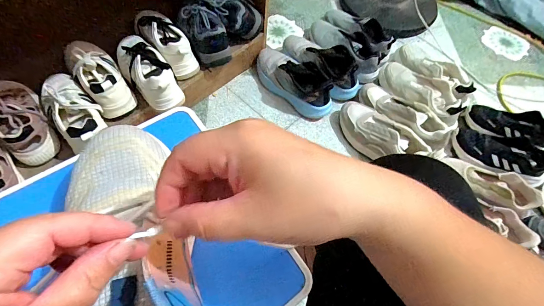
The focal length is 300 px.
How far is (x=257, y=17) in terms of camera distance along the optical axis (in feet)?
2.67

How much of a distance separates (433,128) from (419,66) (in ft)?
0.87

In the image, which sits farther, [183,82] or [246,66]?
[246,66]

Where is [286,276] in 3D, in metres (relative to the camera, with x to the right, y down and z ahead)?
(0.013, 0.110, 0.266)

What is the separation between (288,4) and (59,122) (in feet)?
2.94

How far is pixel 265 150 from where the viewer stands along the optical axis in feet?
0.47

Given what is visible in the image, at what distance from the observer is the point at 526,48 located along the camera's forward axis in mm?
1107

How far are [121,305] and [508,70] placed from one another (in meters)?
1.32

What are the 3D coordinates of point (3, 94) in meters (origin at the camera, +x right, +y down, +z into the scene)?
(-0.592, -0.129, 0.660)

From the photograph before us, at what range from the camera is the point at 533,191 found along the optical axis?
2.386ft

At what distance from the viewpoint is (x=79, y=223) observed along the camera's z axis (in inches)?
5.60

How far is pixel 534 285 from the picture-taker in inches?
7.01

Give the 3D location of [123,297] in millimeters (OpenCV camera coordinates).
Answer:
(-93, 91, 189)

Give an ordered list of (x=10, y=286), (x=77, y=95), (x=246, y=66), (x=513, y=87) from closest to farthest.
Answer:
(x=10, y=286) < (x=77, y=95) < (x=246, y=66) < (x=513, y=87)

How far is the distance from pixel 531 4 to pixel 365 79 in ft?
2.47

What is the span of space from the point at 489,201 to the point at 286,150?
81.5 centimetres

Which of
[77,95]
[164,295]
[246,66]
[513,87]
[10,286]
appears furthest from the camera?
[513,87]

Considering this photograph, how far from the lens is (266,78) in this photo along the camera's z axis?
0.92 metres

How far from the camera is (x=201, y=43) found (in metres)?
0.74

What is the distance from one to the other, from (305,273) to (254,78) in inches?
30.10

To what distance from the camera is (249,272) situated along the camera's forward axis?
0.880 feet

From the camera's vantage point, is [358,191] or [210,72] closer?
[358,191]

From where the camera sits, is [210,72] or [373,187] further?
[210,72]
